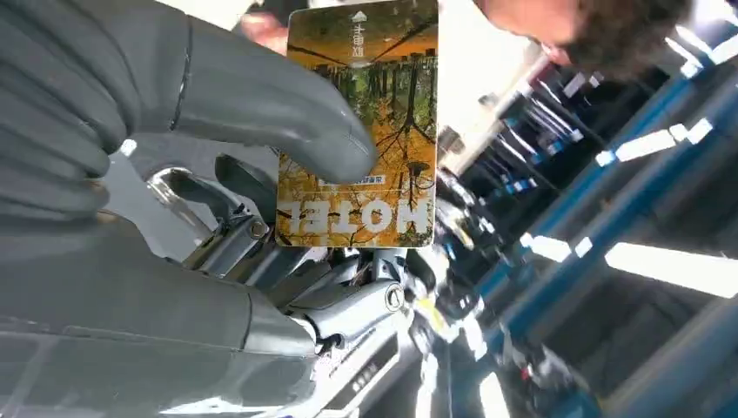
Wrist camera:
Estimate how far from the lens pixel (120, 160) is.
about 152 centimetres
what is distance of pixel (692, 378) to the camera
about 183 centimetres
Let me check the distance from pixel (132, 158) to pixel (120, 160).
about 27 centimetres
